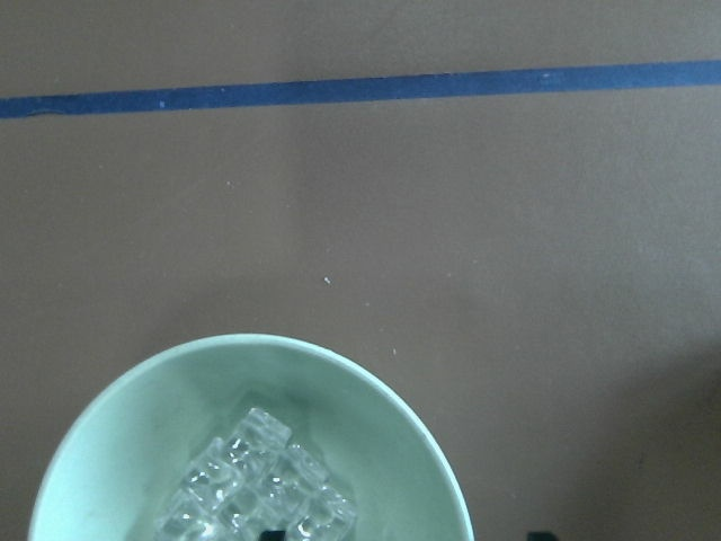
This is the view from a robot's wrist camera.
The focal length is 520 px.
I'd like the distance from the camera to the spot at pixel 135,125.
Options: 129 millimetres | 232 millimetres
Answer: 232 millimetres
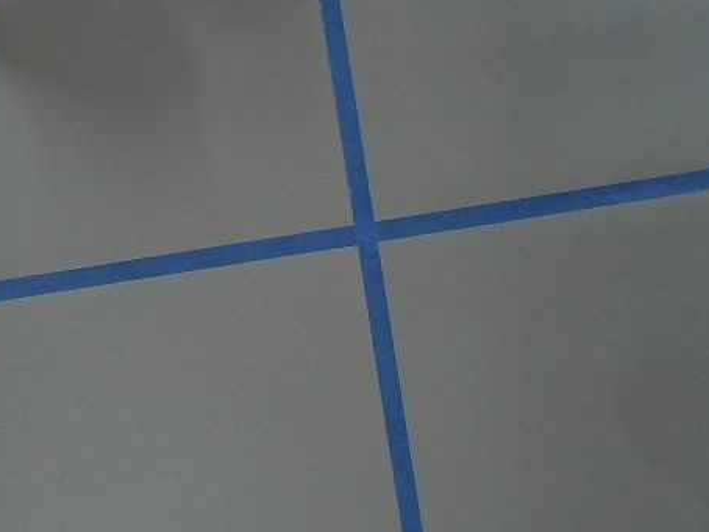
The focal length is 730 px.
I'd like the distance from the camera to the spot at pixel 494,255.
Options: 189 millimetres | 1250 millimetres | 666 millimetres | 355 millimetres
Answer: 355 millimetres
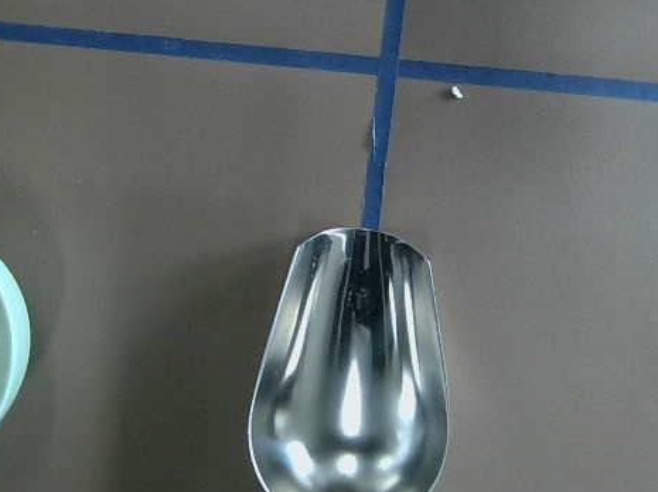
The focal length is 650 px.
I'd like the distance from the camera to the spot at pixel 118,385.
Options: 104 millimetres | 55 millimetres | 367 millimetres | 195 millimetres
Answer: 367 millimetres
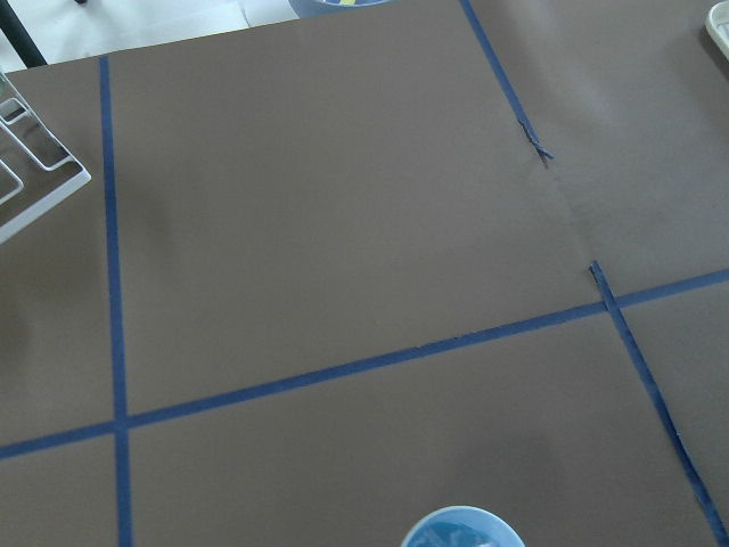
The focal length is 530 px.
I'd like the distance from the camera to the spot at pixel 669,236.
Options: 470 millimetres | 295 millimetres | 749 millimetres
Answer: 470 millimetres
